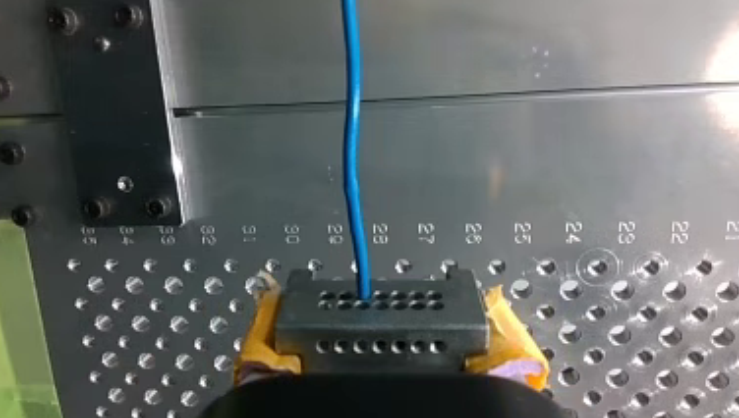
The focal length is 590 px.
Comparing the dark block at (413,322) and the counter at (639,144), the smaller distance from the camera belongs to the dark block.
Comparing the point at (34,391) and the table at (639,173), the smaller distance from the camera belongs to the table at (639,173).
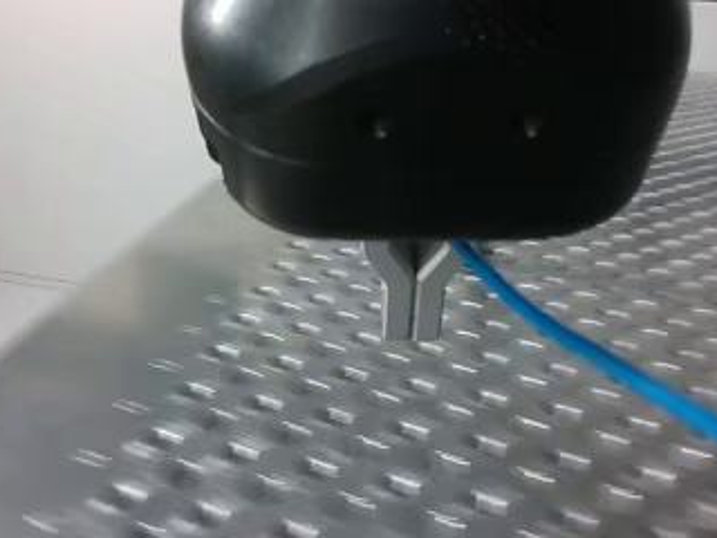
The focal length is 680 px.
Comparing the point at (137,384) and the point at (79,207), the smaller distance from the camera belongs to the point at (137,384).
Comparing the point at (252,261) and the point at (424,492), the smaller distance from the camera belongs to the point at (424,492).
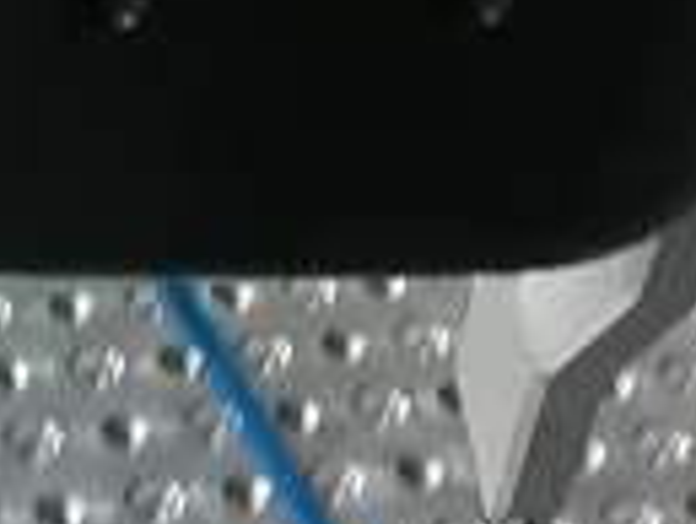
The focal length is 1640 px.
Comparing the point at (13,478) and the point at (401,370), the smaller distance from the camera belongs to the point at (13,478).
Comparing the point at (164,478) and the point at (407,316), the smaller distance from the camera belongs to the point at (164,478).
